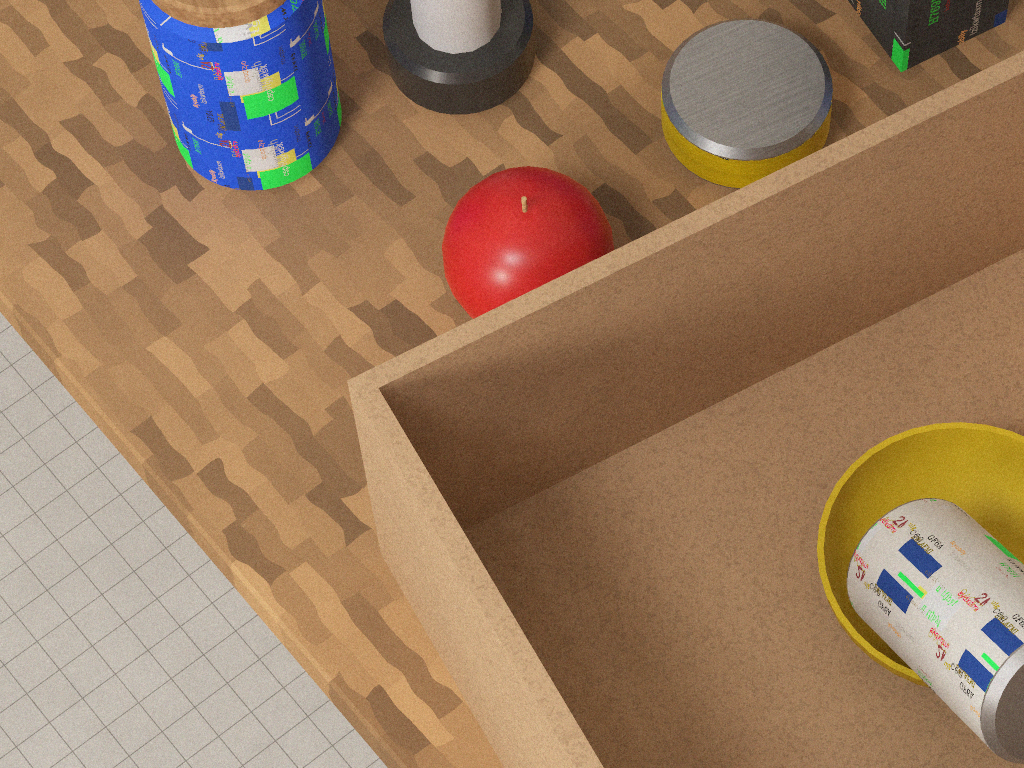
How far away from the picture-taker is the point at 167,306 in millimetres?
1451

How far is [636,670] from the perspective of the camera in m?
1.34

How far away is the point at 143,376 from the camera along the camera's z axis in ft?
4.70

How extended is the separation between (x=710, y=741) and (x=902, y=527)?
0.443ft

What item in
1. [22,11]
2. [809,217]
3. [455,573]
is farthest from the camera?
[22,11]

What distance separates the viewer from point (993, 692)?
3.941 feet

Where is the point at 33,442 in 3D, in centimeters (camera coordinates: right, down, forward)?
(-40.5, 5.0, 249.0)

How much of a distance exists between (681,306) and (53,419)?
1281 mm

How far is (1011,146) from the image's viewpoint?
1344mm

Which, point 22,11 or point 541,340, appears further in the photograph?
point 22,11

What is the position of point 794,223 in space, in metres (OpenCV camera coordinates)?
(0.125, -0.071, 1.298)

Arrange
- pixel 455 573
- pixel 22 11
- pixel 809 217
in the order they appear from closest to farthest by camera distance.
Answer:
pixel 455 573, pixel 809 217, pixel 22 11

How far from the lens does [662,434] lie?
1.40 metres

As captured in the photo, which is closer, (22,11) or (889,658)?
(889,658)

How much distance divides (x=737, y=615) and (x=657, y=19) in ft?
1.11

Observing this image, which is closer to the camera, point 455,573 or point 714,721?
point 455,573

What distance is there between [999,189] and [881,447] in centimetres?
13.7

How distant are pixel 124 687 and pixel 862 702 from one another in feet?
3.78

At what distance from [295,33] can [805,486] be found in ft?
1.05

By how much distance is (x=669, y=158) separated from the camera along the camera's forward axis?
1.48 metres

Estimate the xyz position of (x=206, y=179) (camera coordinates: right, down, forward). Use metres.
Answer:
(-0.154, -0.103, 1.485)

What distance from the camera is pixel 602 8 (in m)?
1.52

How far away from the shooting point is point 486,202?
1.39m
